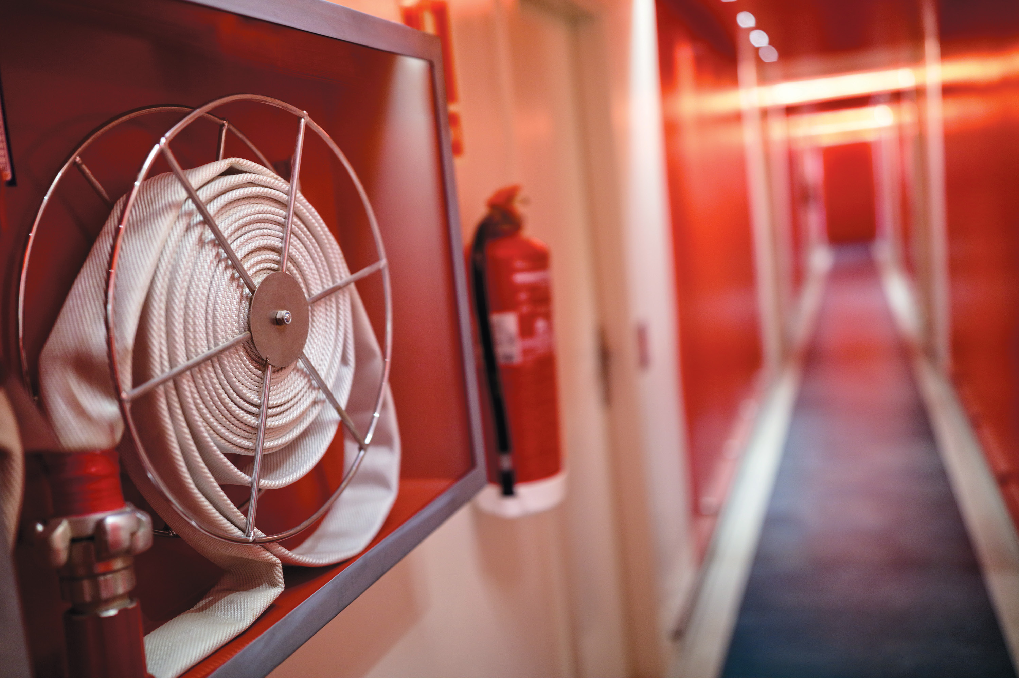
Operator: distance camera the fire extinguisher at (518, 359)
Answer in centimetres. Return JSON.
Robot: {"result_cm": 177.6}
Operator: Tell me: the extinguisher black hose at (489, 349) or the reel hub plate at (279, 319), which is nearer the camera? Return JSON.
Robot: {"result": "reel hub plate"}
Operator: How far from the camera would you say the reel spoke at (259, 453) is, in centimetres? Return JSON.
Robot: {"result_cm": 114.4}
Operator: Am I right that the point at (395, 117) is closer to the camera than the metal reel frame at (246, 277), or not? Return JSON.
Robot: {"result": false}
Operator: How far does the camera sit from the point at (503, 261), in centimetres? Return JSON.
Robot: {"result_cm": 174.5}
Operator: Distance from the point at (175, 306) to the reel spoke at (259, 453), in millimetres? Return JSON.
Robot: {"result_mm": 171}
